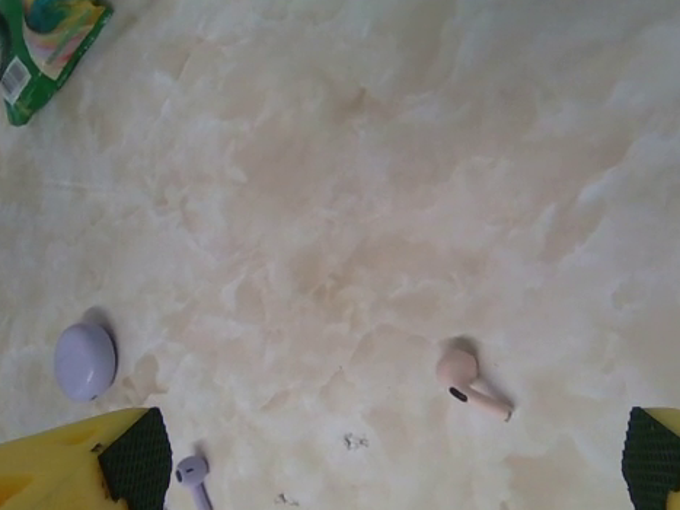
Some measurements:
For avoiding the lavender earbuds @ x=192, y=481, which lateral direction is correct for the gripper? right
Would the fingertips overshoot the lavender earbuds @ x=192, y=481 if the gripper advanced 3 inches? no
